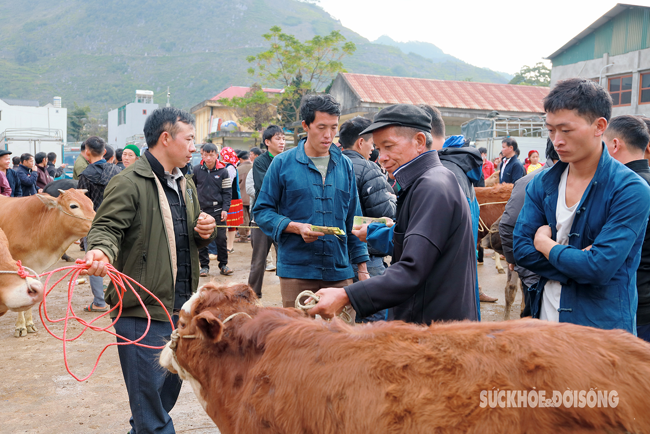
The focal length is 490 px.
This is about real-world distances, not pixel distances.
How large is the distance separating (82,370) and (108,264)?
9.49 ft

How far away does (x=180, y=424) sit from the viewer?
12.7 feet

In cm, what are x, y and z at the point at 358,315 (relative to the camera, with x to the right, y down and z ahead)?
(15, 44, 218)

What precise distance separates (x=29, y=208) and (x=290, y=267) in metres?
4.10

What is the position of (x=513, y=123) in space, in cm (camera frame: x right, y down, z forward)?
(820, -408, 2136)

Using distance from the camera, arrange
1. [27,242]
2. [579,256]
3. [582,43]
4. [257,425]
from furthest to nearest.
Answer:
[582,43] > [27,242] > [579,256] > [257,425]

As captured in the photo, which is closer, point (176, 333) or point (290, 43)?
point (176, 333)

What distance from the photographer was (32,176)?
1202 cm

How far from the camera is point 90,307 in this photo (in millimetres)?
6797

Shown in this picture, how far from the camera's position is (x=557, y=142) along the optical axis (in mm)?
2248

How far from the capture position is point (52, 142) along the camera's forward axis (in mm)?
28828

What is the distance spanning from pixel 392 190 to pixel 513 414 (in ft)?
14.1

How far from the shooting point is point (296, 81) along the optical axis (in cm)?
3062

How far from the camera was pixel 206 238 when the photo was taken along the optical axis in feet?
10.5

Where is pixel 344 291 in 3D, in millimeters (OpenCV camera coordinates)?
(87, 327, 2156)

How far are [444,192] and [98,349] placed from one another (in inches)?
188

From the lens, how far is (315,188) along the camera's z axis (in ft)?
12.1

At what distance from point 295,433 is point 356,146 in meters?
3.54

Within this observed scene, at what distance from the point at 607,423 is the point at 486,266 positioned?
358 inches

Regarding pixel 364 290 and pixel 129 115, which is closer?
pixel 364 290

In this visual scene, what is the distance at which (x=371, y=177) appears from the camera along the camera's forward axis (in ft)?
14.7

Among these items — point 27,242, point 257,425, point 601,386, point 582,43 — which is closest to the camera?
point 601,386

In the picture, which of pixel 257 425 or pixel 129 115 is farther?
pixel 129 115
